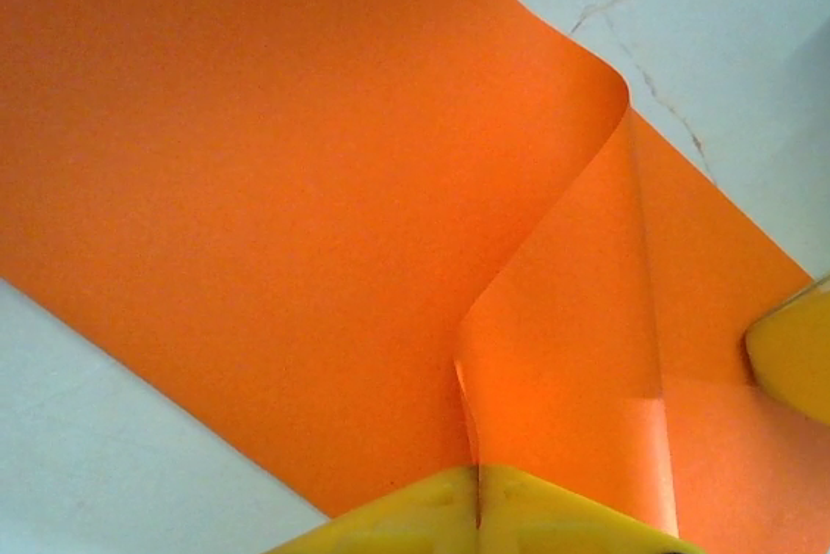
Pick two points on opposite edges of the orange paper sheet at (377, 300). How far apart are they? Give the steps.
True size ≈ 10.0 cm
Endpoints: (259, 462), (567, 41)
Size in the image = √((567 − 259)² + (462 − 41)²) = 522 px
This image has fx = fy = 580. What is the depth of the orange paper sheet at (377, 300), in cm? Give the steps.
Distance from the camera = focal length × true size / size in the image = 580 × 10.0 / 522 = 11.1 cm
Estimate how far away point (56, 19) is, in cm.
9.7
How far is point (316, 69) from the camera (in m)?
0.106
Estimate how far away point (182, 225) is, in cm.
10.0
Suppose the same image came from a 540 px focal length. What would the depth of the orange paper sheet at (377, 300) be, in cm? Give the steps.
Distance from the camera = focal length × true size / size in the image = 540 × 10.0 / 522 = 10.3 cm
